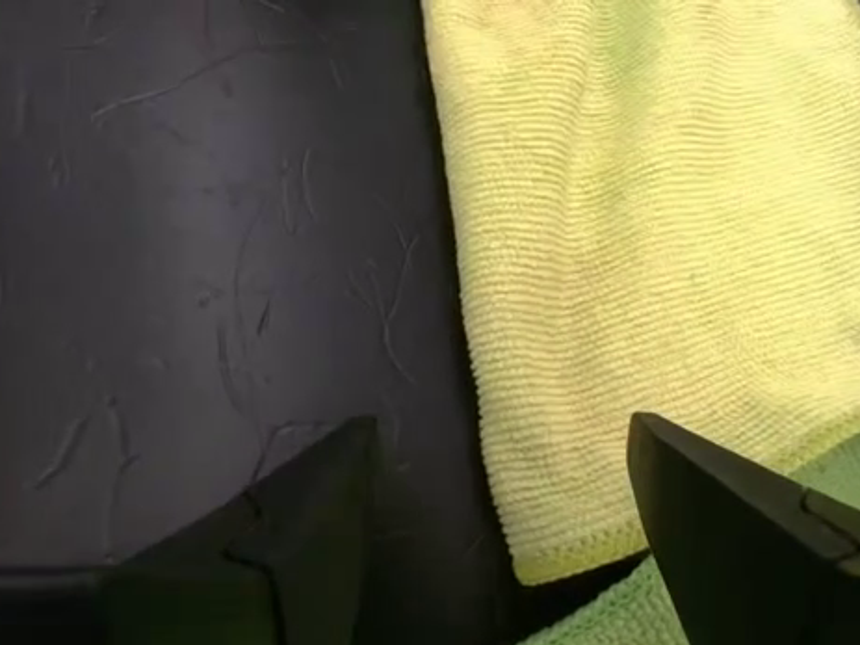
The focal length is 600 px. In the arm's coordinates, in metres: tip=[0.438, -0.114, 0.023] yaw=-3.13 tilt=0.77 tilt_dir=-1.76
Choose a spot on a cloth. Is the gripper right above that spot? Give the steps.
Cloth: at (751, 248)
Where the gripper would land: (494, 456)
Offset right in the picture ~ 0.065 m
Offset up in the picture ~ 0.053 m
Picture right, in the arm's axes = (cos(yaw), sin(yaw)) = (cos(-3.13), sin(-3.13)) = (-1.000, -0.012)
Picture up, in the arm's axes = (-sin(yaw), cos(yaw)) = (0.012, -1.000)
Move = offset right * picture right + offset up * picture up = 0.065 * (-1.000, -0.012) + 0.053 * (0.012, -1.000) = (-0.064, -0.054) m
Goal = tip + move = (0.438, -0.114) + (-0.064, -0.054) = (0.374, -0.168) m
Length of the move = sqrt((-0.064)**2 + (-0.054)**2) = 0.084 m
Lined up (within 0.02 m)? 0.084 >= 0.02, so no
